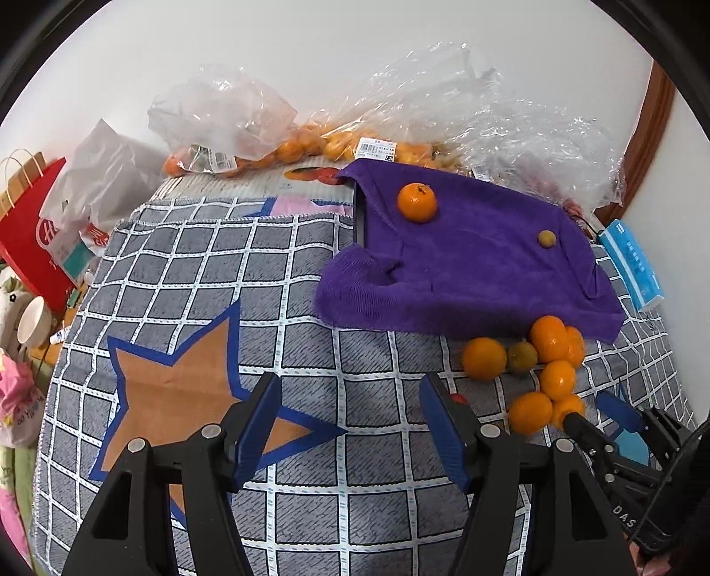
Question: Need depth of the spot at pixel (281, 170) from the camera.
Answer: around 32.5 cm

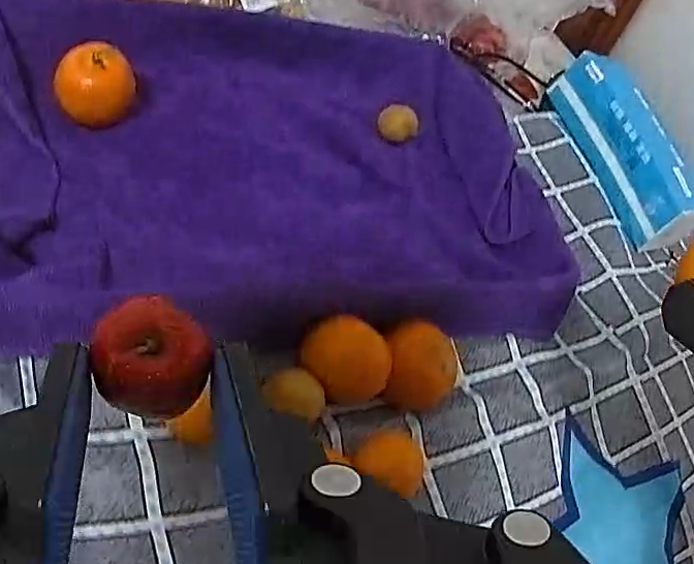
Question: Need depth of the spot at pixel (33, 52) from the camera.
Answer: around 30.4 cm

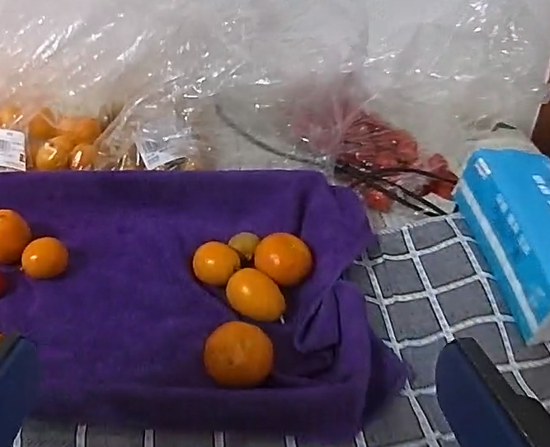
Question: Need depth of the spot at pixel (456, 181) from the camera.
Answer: around 46.3 cm

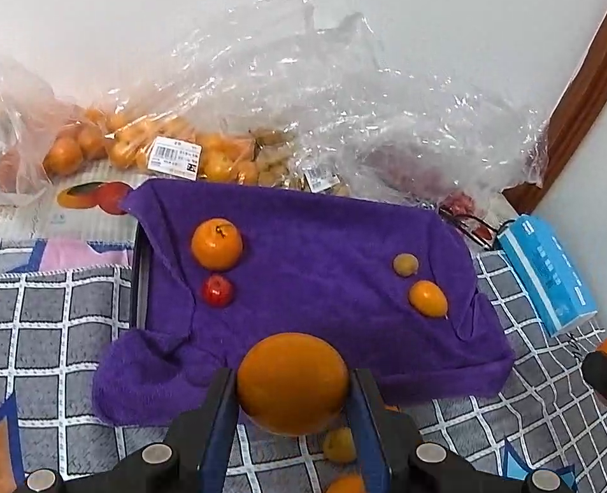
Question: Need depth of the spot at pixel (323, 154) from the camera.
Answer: around 41.0 cm

